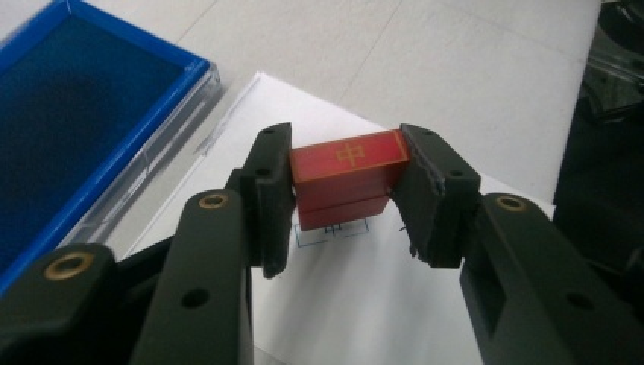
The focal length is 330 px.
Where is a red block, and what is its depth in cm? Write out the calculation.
Position in the image: (347, 171)
Edge pixels: (296, 190), (402, 169)
Size in the image = √((402 − 296)² + (190 − 169)²) = 108 px
True size ≈ 2.8 cm
Depth = focal length × true size ÷ size in the image = 330 × 2.8 ÷ 108 = 8.6 cm
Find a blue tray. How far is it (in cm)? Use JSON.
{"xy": [97, 79], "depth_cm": 14.4}
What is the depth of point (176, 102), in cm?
14.2
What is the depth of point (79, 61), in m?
0.147
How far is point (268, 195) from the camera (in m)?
0.073
